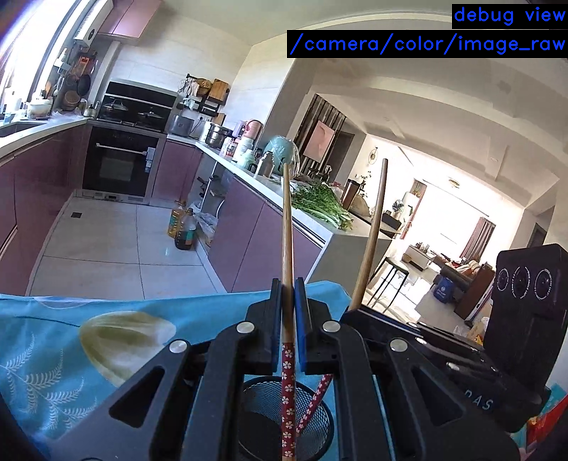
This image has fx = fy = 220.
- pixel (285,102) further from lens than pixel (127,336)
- Yes
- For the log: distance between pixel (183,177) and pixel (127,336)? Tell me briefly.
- About 2.22 metres.
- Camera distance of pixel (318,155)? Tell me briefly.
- 3.81 metres.
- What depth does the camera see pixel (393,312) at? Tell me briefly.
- Roughly 2.37 metres.
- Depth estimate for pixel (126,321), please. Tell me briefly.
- Depth: 0.20 metres.
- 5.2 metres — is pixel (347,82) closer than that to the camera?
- Yes
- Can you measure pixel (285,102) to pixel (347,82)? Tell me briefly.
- Estimated: 1.40 metres.
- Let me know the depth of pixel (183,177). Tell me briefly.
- That's 2.10 metres.
